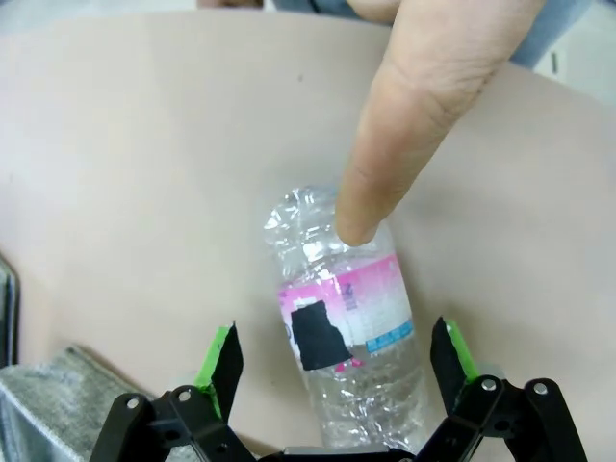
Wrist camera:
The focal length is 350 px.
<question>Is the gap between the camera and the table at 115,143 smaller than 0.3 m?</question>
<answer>yes</answer>
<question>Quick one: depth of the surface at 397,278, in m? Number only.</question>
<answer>0.134</answer>
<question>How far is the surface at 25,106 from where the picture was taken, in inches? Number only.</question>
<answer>10.5</answer>
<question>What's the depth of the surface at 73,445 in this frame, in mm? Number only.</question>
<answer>134</answer>
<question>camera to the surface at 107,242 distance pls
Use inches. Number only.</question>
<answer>8.7</answer>
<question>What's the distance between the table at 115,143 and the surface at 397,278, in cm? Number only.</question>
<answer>21.2</answer>
